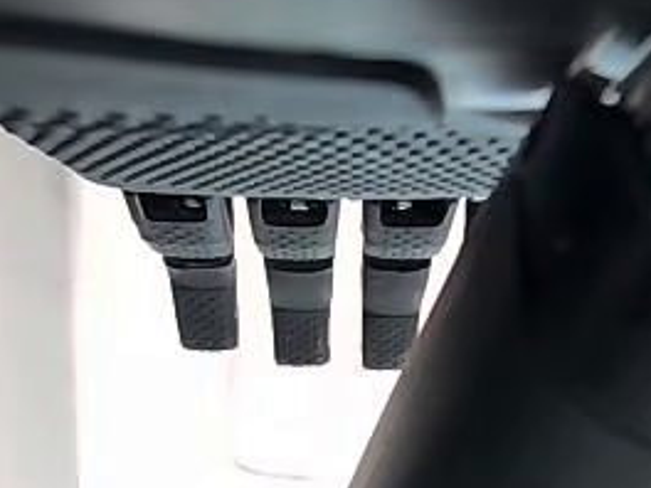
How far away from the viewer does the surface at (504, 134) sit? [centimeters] Approximately 7.3 cm
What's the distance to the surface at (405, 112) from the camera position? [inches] Approximately 2.7 in
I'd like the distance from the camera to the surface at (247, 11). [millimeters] Approximately 56 mm
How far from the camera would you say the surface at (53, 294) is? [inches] Approximately 8.0 in
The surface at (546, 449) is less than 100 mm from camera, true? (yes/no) Yes
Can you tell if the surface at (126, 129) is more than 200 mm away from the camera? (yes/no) No
